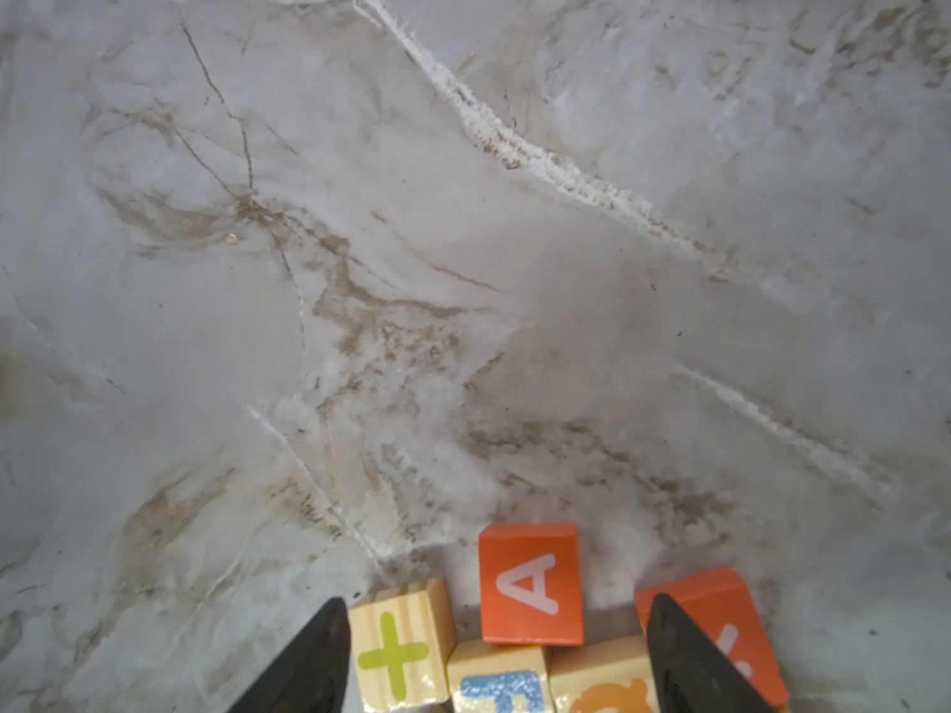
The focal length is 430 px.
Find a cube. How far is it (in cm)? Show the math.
Position in the image: (497, 675)
Edge pixels: (455, 710), (550, 694)
Size in the image = sqrt((550 - 455)^2 + (710 - 694)^2) = 96 px
Physical size: about 2.9 cm
Depth = focal length * physical size / size in the image = 430 * 2.9 / 96 = 13.0 cm
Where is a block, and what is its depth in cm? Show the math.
Position in the image: (531, 598)
Edge pixels: (480, 587), (580, 583)
Size in the image = sqrt((580 - 480)^2 + (587 - 583)^2) = 100 px
Physical size: about 2.9 cm
Depth = focal length * physical size / size in the image = 430 * 2.9 / 100 = 12.5 cm
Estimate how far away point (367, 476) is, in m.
0.154
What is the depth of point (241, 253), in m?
0.176
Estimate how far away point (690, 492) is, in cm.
13.2
